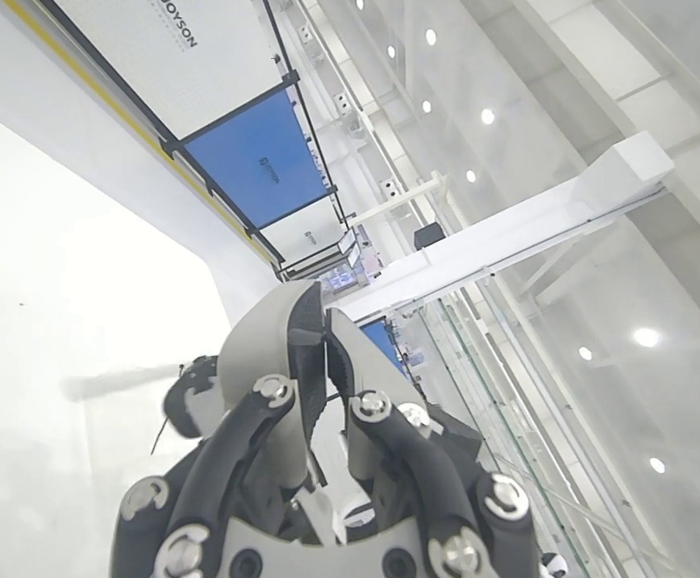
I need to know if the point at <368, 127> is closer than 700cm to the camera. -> Yes
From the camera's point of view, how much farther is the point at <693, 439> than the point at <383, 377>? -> 296cm
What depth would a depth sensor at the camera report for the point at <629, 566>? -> 378cm
